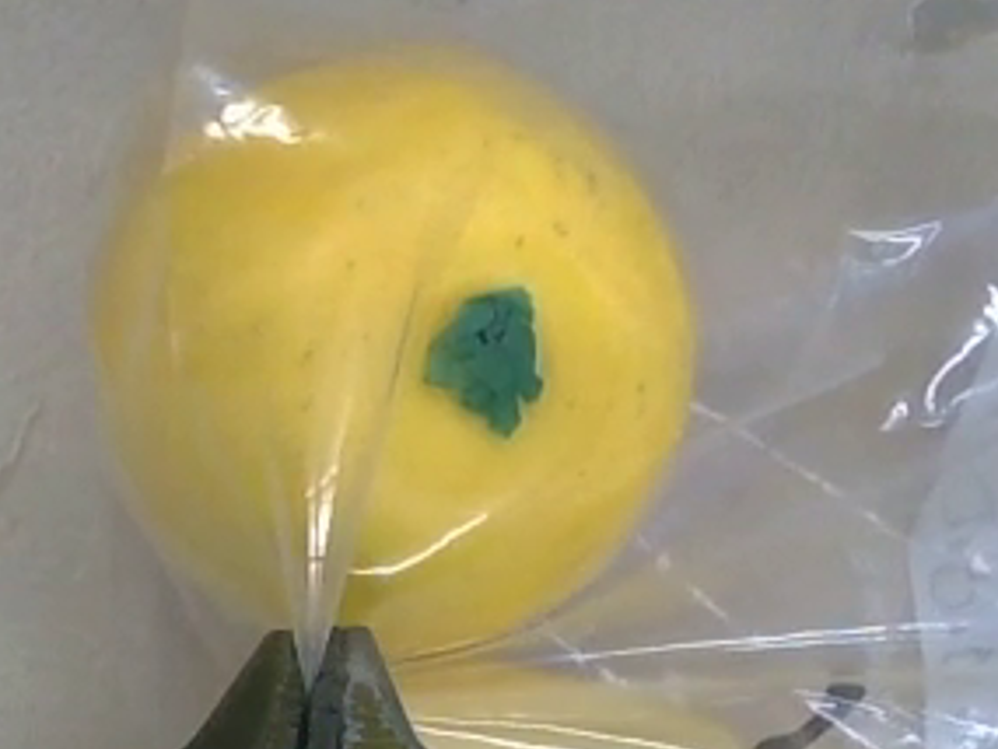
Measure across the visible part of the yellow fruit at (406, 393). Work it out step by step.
Actual size ≈ 7.4 cm
Edges: (337, 61), (458, 643)
Size in the image = √((458 − 337)² + (643 − 61)²) = 594 px
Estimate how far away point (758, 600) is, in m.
0.258
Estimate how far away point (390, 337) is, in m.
0.151
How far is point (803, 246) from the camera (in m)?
0.265
